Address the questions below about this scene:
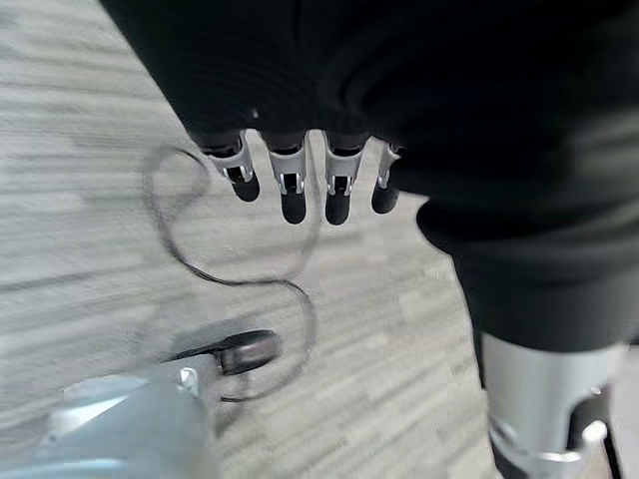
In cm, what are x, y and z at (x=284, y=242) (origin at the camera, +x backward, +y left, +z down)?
(-70.5, 9.4, -3.5)

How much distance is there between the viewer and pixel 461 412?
99.1 centimetres

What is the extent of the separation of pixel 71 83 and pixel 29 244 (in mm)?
284

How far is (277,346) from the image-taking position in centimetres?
59.6

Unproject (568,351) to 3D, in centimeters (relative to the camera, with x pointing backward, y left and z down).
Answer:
(-6.6, -5.1, 1.9)

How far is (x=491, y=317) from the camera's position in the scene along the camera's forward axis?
7.2 cm

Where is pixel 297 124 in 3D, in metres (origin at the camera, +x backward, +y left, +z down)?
(-0.080, 0.007, -0.034)

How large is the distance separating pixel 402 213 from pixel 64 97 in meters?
0.808

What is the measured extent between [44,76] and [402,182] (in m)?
0.712

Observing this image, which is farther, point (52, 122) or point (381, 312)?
point (381, 312)

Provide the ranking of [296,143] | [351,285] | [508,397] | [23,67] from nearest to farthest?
[508,397] → [296,143] → [23,67] → [351,285]

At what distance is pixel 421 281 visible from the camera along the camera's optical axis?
96.4 cm

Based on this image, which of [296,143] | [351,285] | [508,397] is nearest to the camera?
[508,397]

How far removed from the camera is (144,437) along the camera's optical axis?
257mm

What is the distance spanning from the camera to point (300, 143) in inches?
4.88

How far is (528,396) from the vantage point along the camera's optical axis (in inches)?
2.98

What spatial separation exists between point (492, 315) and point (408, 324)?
0.870 m

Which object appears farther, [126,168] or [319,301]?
[319,301]

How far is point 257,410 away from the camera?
0.626 metres

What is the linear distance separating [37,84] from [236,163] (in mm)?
615

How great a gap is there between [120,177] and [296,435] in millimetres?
606

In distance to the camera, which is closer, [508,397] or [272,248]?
[508,397]

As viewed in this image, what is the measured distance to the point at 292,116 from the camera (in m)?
0.076
